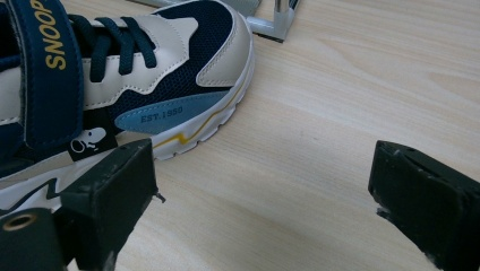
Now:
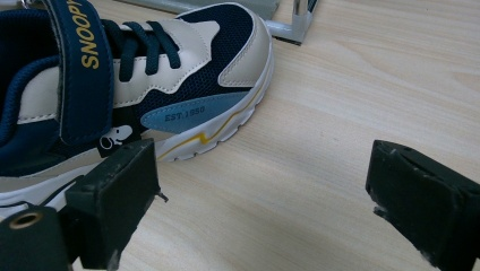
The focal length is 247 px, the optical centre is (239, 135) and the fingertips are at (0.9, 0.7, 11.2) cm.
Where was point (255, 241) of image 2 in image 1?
[234, 241]
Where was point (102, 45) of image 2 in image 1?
[70, 44]
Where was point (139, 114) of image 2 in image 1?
[113, 116]
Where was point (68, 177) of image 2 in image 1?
[39, 181]
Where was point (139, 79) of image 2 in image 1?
[112, 79]
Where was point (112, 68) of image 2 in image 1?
[81, 68]
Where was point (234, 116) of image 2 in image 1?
[214, 116]
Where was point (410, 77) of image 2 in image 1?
[389, 77]
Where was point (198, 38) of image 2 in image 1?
[175, 36]
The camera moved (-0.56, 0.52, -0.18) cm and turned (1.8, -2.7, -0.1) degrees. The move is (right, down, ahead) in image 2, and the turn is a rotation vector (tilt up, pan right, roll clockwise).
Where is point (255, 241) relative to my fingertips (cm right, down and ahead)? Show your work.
Same point in image 1: (234, 241)
Lens distortion: small, but the parallax is too slight for a reliable depth
Depth by eye ≈ 15.3 cm
Right of the camera = (x − centre x) × depth ÷ focal length = (255 − 239) × 15.3 ÷ 247 = 1.0 cm
Down from the camera = (y − centre y) × depth ÷ focal length = (241 − 135) × 15.3 ÷ 247 = 6.6 cm
From the fingertips = (right, down, depth) − fingertips = (1.0, 6.6, 15.3) − (0.9, 0.7, 11.2) = (0.1, 5.9, 4.1) cm
Between the fingers? no
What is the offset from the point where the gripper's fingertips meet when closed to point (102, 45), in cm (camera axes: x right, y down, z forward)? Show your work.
Same point in image 1: (70, 44)
Lens distortion: small
With the camera's turn undone = (70, 44) rotated by (-1.8, 2.7, 0.1) degrees = (88, 55)
Parallax in x = 88 − 102 = -14 px
Pixels from centre = 88 − 239 = -151 px
Depth = (focal length × move right − pixels from centre × move ahead) ÷ parallax = (247 × (-0.56) − (-151) × (-0.18)) ÷ (-14) = (-138.32 − 27.18) ÷ (-14) = -165.5 ÷ (-14) = 11.8 cm
Right of the camera = (x − centre x) × depth ÷ focal length = (102 − 239) × 11.8 ÷ 247 = -6.5 cm
Down from the camera = (y − centre y) × depth ÷ focal length = (45 − 135) × 11.8 ÷ 247 = -4.3 cm
From the fingertips = (right, down, depth) − fingertips = (-6.5, -4.3, 11.8) − (0.9, 0.7, 11.2) = (-7.4, -5.0, 0.6) cm
Between the fingers? no
